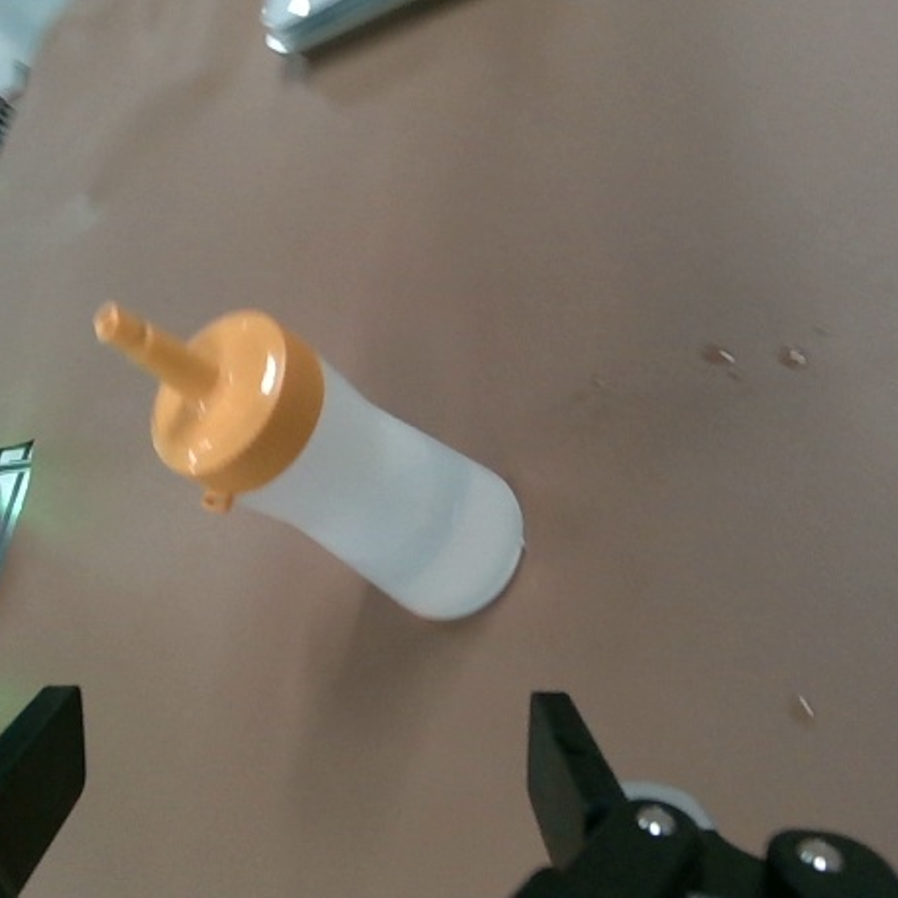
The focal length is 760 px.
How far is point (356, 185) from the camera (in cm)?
48.1
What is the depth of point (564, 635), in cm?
29.7
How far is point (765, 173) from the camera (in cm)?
32.9
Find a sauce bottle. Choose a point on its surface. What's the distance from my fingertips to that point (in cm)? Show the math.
Where the fingertips would meet: pixel (312, 706), depth ≈ 16.4 cm
Sauce bottle: pixel (362, 480), depth ≈ 22.9 cm
Forward = object depth − fingertip depth = 22.9 − 16.4 = 6.5 cm
Right of the fingertips ≈ 1.1 cm
Down from the fingertips ≈ -4.4 cm
Straight-line distance = √(forward² + right² + down²) = √(6.5² + 1.1² + (-4.4)²) = 7.9 cm
